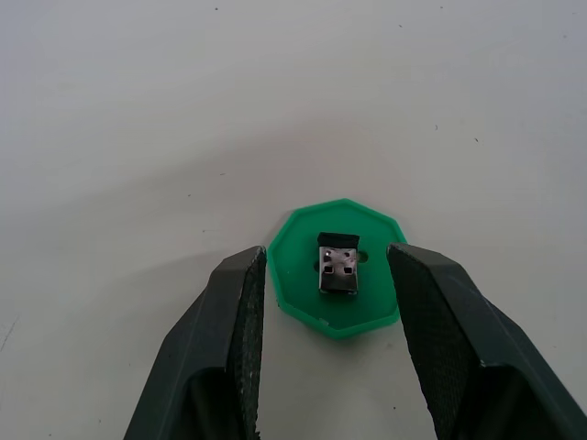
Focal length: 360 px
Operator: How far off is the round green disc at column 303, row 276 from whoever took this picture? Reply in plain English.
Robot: Close to 11.4 centimetres.
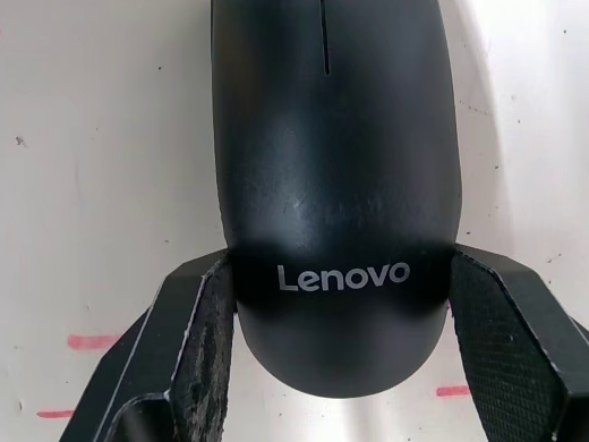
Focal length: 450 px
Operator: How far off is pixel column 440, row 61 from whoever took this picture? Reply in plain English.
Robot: Close to 9.9 centimetres.
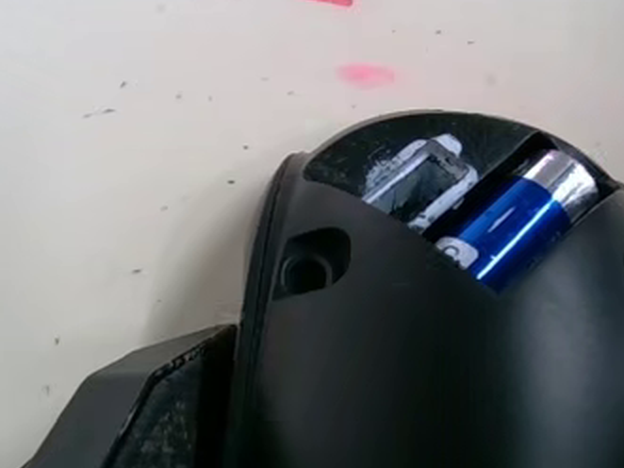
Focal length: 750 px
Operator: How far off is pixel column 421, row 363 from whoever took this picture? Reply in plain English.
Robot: Close to 8.4 centimetres.
